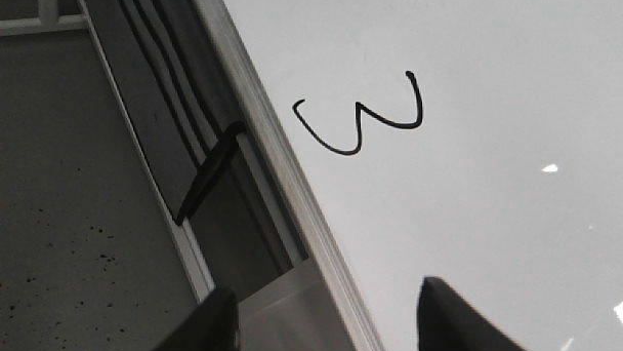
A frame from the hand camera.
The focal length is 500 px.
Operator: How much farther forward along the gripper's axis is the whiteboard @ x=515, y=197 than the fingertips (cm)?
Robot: The whiteboard @ x=515, y=197: 16.0 cm.
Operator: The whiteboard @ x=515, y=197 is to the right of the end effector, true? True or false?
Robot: True
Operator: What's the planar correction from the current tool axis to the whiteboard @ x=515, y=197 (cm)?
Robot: It's 10.4 cm right and 3.6 cm down in the gripper's frame.
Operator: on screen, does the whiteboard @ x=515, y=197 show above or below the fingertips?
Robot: In the photo, the whiteboard @ x=515, y=197 is above the fingertips.
